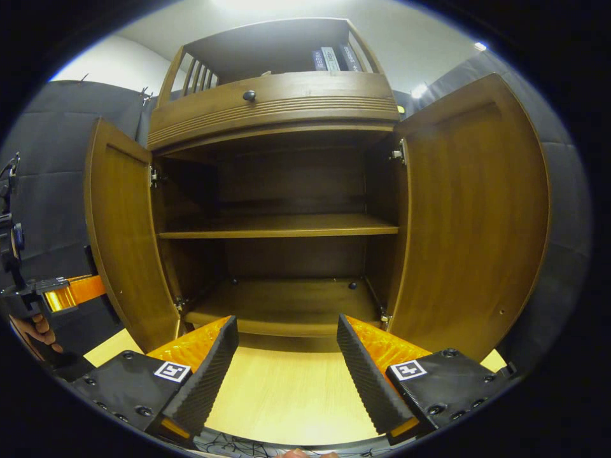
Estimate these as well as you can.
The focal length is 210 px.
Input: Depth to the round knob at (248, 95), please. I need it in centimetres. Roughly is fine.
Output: Around 30 cm
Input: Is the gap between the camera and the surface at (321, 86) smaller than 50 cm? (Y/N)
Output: Y
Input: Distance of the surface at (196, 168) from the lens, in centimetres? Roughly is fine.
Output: Around 56 cm
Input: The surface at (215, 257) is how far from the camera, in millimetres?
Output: Around 687 mm
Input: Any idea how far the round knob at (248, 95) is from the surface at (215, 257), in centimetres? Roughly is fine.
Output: Around 61 cm
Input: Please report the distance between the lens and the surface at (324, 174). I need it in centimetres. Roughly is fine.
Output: Around 66 cm
